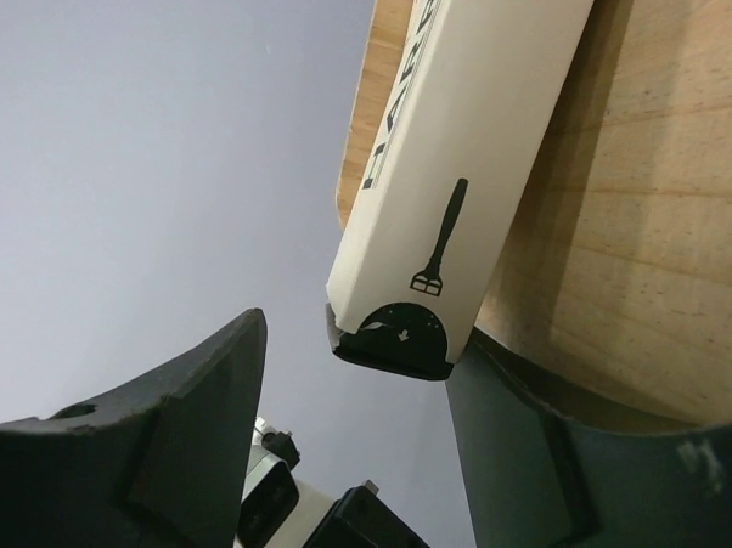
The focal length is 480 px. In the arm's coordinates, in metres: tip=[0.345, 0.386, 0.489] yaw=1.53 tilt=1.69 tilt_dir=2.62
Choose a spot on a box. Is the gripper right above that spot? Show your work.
Box: pixel (496, 28)
Going straight down, the gripper lands at: (482, 352)
Error right in the picture ≈ 0.088 m
Error up in the picture ≈ -0.021 m (as if seen from straight overhead; perspective puts the point's pixel above the landing spot)
Picture right, in the arm's axes = (cos(yaw), sin(yaw)) = (cos(1.53), sin(1.53)) = (0.041, 0.999)
Picture up, in the arm's axes = (-sin(yaw), cos(yaw)) = (-0.999, 0.041)
Move = error right × picture right + error up × picture up = 0.088 × (0.041, 0.999) + (-0.021) × (-0.999, 0.041) = (0.025, 0.087) m
New position = tip + move = (0.345, 0.386) + (0.025, 0.087) = (0.370, 0.473) m
Distance to move = √(0.025² + 0.087²) = 0.091 m
Lined up (within 0.02 m)? 0.091 ≥ 0.02, so no
